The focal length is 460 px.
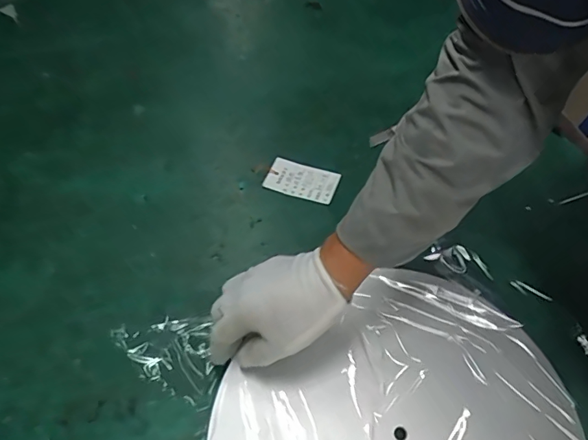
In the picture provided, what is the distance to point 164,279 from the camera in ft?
1.680

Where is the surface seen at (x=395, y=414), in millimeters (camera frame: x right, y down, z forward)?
(94, 180, 415)

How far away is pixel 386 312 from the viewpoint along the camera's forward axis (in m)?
0.470

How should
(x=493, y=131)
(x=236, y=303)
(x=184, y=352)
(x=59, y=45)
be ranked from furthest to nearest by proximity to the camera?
(x=59, y=45) > (x=184, y=352) > (x=236, y=303) > (x=493, y=131)

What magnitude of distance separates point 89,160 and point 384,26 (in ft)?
1.836

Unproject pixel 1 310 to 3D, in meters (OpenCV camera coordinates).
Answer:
(-0.288, 0.090, 0.479)

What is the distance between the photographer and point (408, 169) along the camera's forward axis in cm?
35.7

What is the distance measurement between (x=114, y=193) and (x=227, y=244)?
6.14 inches

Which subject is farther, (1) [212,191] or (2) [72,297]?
(1) [212,191]

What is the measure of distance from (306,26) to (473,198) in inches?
22.11

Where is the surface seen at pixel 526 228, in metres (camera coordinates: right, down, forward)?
(0.294, 0.011, 0.556)

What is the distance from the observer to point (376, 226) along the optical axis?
0.370 meters

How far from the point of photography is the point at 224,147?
0.627 metres

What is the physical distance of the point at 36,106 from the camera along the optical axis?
721mm

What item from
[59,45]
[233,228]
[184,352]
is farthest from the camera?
[59,45]

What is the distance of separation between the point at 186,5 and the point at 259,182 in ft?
1.508

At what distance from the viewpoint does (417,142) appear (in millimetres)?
361

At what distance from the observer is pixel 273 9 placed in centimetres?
83.1

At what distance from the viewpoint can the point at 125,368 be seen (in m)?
0.447

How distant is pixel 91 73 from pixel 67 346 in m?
0.483

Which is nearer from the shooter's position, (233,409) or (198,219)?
(233,409)

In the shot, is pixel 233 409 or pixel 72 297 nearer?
pixel 233 409

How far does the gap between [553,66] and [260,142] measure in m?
0.394
